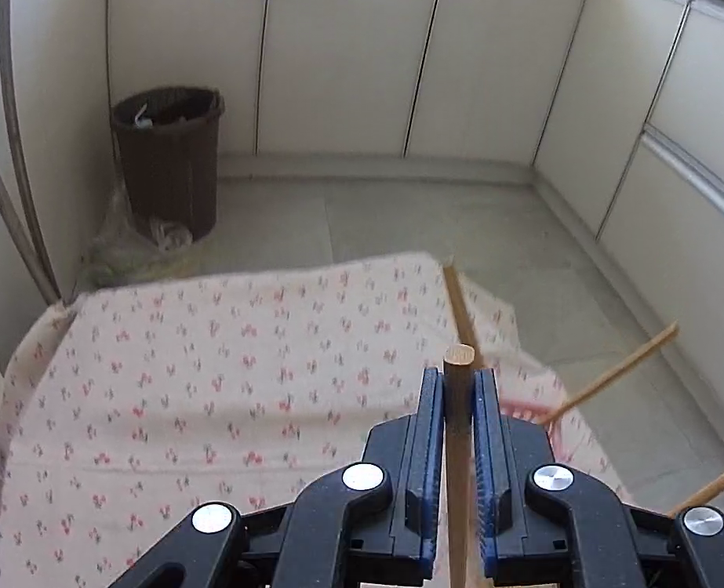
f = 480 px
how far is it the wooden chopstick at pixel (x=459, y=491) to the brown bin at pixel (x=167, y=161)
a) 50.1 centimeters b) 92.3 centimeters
b

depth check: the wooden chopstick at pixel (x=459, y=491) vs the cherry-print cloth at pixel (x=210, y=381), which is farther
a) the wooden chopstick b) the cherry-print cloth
b

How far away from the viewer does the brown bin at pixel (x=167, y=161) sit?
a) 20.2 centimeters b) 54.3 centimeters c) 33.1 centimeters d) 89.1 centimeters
d

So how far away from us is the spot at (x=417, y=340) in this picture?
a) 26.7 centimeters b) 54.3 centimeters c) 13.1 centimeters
b

